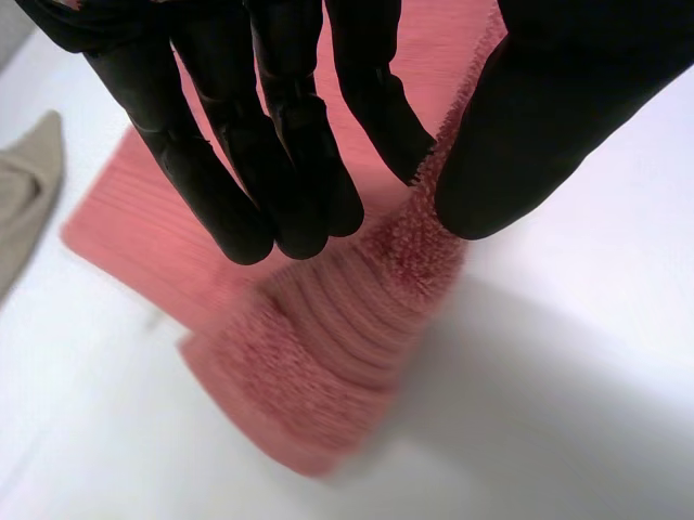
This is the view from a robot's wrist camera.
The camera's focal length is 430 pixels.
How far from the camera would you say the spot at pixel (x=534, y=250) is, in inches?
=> 6.9 in.
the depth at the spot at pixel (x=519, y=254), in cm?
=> 17.6 cm.
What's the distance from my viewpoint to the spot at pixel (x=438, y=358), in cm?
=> 16.8 cm.
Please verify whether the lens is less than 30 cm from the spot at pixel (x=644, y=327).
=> Yes.
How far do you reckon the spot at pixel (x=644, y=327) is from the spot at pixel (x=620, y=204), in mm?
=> 52 mm.
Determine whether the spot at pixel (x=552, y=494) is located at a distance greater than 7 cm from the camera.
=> Yes.
